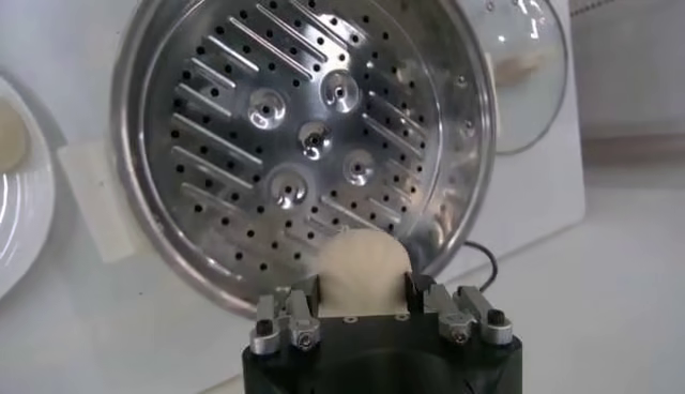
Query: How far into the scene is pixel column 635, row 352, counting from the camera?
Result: 14.7 in
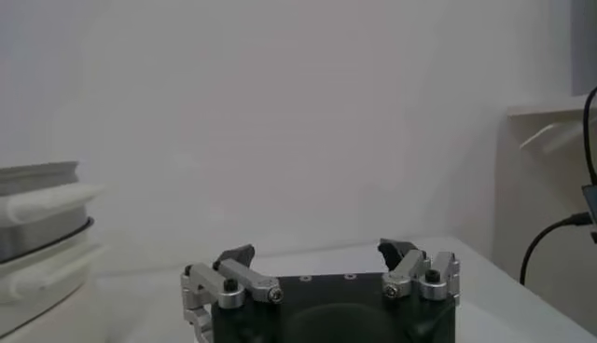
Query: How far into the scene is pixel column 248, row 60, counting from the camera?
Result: 20.6 in
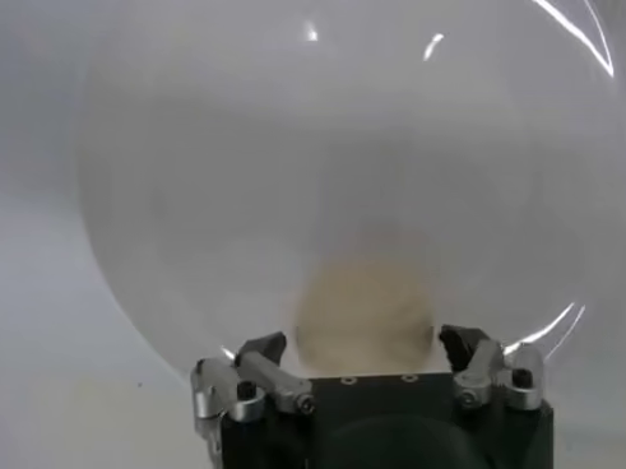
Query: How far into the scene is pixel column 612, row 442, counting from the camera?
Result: 10.2 in
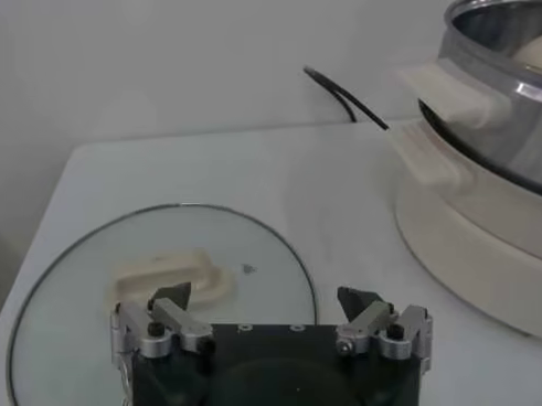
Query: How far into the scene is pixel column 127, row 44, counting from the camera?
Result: 18.7 in
